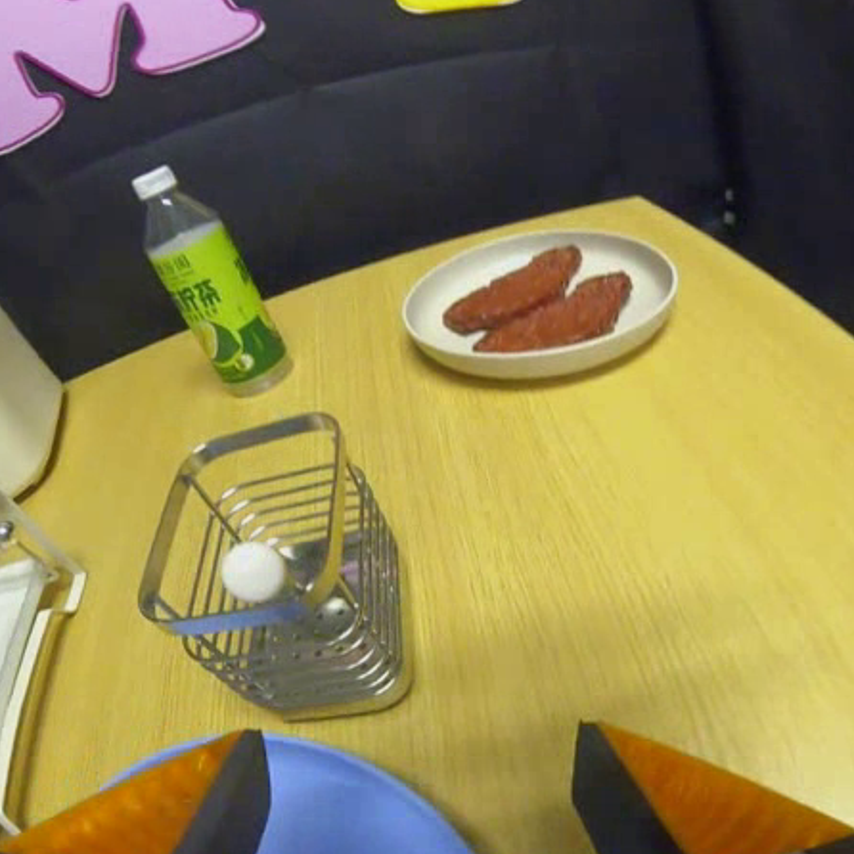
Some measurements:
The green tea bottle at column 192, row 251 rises 20 cm from the work surface.
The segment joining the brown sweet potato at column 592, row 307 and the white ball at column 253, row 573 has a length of 31 cm.
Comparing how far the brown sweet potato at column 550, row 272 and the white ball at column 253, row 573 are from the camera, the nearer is the white ball.
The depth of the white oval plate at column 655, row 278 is 40 cm.
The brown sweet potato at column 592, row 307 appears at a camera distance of 40 cm.
